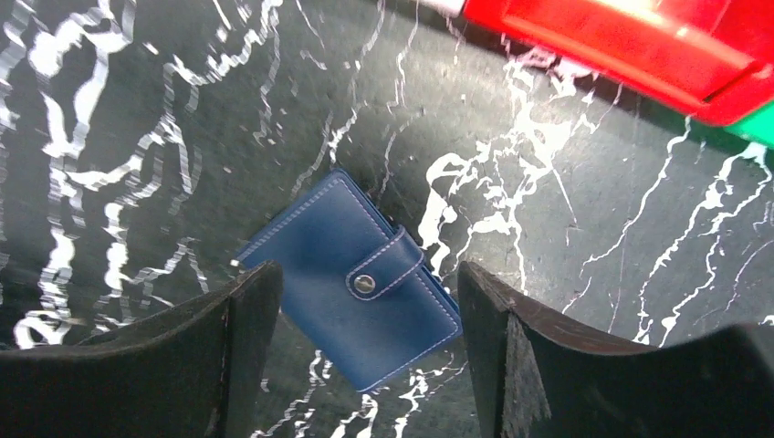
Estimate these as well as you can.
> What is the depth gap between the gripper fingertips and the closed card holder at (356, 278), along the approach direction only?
2.2 centimetres
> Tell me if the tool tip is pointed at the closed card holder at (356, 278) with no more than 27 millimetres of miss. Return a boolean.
false
